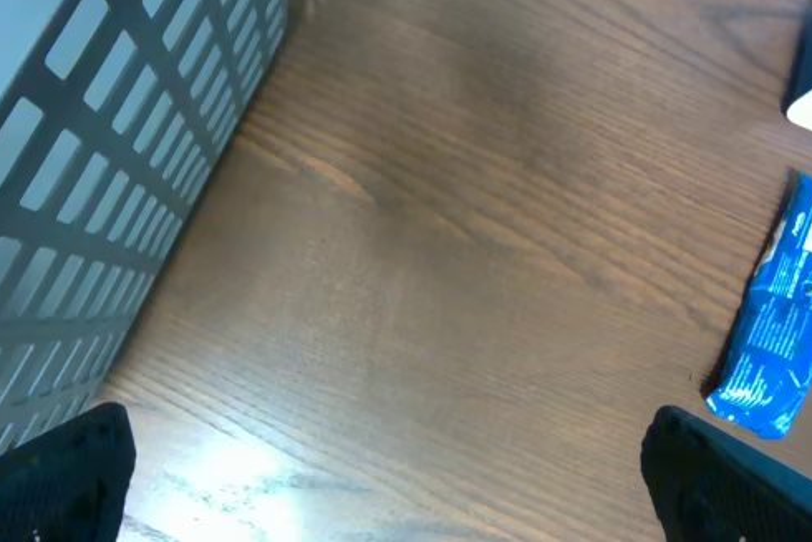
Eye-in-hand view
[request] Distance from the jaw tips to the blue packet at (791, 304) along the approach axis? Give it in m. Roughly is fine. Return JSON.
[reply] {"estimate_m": 0.25}
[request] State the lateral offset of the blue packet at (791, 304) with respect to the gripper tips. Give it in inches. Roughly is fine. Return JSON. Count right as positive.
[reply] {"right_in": 11}
